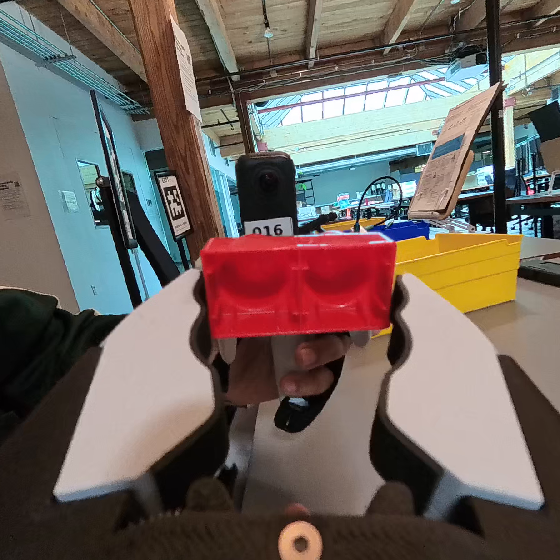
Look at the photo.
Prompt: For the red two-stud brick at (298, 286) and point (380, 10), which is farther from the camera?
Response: point (380, 10)

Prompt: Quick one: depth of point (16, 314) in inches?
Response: 15.2

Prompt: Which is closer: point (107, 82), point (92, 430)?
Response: point (92, 430)

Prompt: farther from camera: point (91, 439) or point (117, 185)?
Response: point (117, 185)

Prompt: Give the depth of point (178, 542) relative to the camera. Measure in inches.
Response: 2.0

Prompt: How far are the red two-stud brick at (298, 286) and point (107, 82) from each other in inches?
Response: 232.5

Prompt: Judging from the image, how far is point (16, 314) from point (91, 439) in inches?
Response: 15.4

